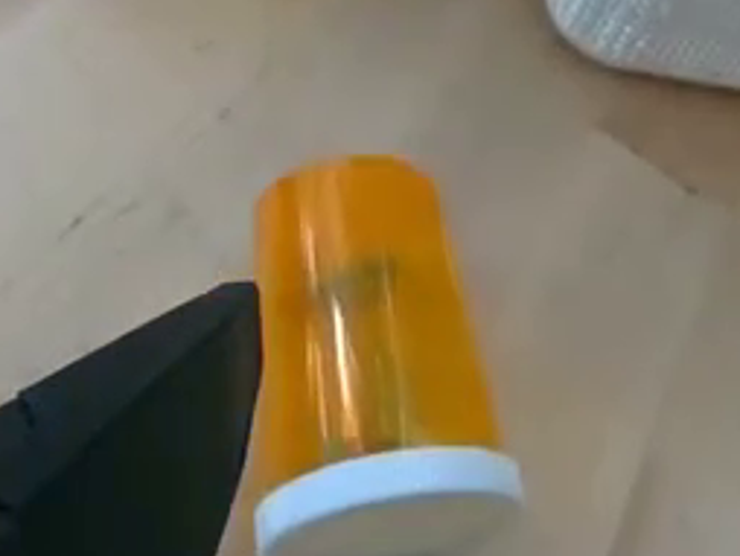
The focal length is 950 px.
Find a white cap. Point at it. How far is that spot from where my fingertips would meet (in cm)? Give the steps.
Where the fingertips would meet: pixel (535, 316), depth ~ 11.0 cm
White cap: pixel (386, 507), depth ~ 14.4 cm
Ahead = object depth - fingertip depth = 14.4 - 11.0 = 3.4 cm
Right of the fingertips ~ -2.0 cm
Down from the fingertips ~ 3.5 cm
Distance = sqrt(ahead**2 + right**2 + down**2) = sqrt(3.4**2 + (-2.0)**2 + 3.5**2) = 5.3 cm
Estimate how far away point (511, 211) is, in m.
0.233
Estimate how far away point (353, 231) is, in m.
0.173
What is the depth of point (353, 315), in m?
0.163
